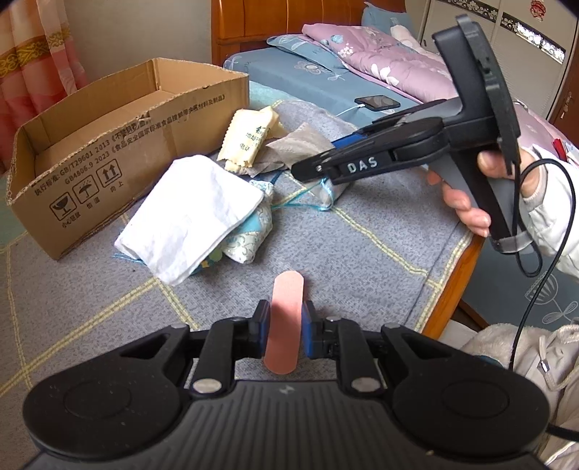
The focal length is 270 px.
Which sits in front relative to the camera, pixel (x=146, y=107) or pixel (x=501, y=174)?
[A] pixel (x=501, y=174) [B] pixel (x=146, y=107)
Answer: A
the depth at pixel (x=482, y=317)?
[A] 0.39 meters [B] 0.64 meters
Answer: B
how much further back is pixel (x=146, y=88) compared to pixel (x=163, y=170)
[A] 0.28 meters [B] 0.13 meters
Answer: B
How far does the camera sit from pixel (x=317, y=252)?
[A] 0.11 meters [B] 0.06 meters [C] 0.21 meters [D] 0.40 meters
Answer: C
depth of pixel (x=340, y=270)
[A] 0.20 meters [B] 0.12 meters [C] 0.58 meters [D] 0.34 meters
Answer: A
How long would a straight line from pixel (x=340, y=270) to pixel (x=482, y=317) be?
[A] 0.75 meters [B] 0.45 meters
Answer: A
